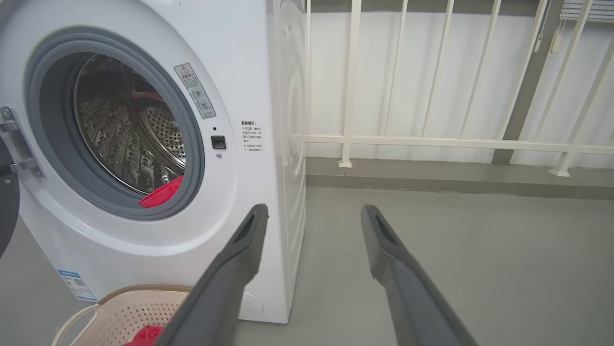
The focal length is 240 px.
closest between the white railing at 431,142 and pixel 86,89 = pixel 86,89
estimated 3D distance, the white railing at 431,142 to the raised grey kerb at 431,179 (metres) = 0.22
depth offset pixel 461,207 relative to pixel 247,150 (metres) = 0.72
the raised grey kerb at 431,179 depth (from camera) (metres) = 1.21
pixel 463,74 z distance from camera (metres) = 1.16
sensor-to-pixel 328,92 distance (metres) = 1.29
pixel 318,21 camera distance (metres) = 1.16
